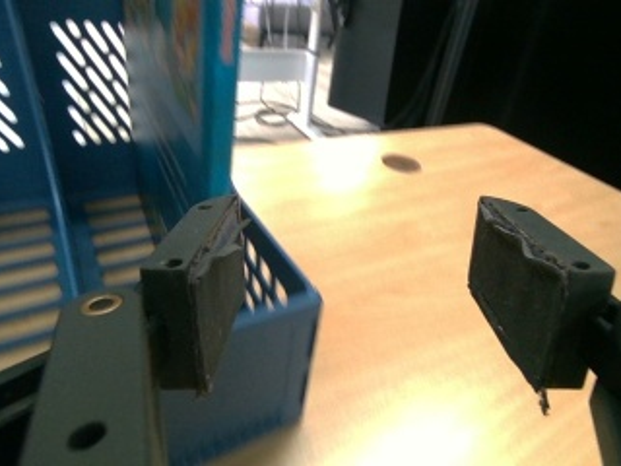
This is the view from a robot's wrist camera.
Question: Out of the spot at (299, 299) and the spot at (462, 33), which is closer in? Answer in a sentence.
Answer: I'd say the spot at (299, 299).

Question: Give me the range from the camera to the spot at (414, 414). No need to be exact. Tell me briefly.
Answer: Roughly 0.23 meters.

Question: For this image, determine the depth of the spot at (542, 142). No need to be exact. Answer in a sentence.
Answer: I'd say 1.39 meters.

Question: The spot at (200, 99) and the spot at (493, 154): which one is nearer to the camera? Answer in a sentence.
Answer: That's the spot at (200, 99).

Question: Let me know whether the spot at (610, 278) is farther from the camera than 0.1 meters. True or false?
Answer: false

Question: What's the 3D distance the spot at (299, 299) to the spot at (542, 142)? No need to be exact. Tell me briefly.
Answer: Estimated: 1.49 meters.

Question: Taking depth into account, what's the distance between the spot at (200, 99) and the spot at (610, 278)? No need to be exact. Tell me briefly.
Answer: Around 0.13 meters.

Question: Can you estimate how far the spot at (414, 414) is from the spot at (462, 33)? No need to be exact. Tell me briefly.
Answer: About 1.51 meters apart.

